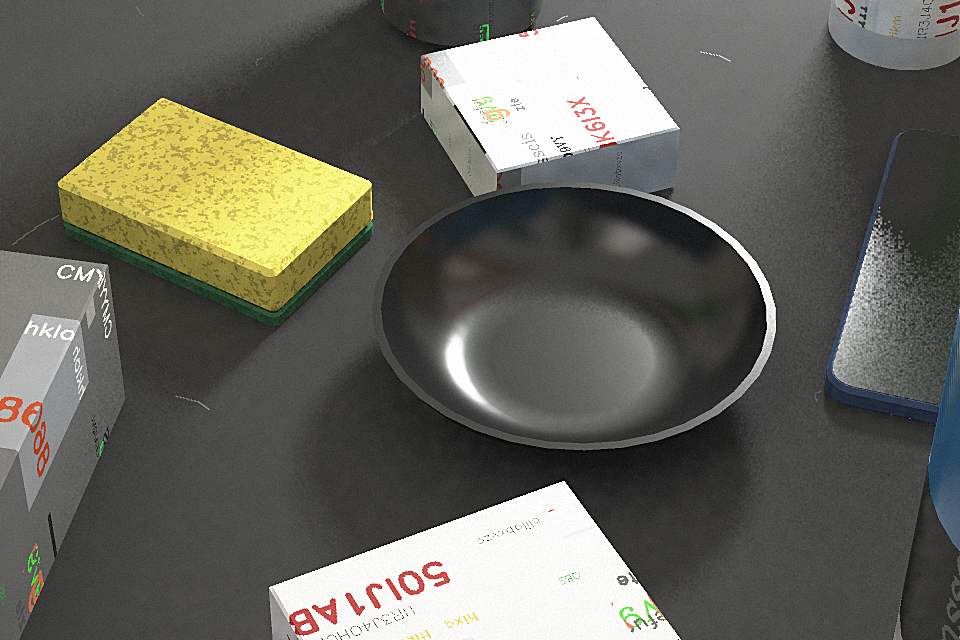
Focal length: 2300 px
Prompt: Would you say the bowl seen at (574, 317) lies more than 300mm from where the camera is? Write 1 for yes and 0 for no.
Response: 1

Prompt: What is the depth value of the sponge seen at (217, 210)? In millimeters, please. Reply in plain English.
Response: Somewhere near 799mm.

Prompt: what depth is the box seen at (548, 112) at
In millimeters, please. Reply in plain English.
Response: Roughly 839mm.

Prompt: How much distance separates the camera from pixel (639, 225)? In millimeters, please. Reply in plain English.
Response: The depth is 806mm.

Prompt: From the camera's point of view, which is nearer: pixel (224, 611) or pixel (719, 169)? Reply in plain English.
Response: Pixel (224, 611) is the nearer one.

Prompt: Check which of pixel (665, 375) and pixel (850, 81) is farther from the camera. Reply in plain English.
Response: Probably pixel (850, 81).

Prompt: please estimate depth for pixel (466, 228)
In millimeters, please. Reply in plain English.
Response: Roughly 801mm from the viewpoint.

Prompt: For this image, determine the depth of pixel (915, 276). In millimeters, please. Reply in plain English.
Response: I'd say 803mm.

